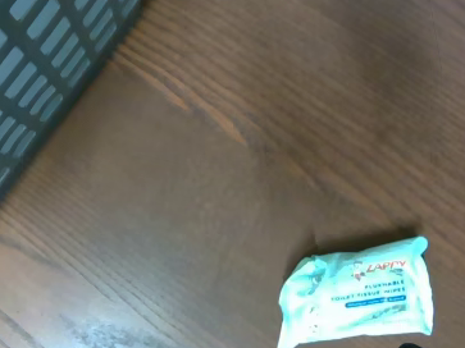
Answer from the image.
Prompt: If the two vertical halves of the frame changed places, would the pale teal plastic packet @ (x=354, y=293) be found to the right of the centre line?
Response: no

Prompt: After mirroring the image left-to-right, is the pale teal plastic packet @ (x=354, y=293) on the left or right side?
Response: left

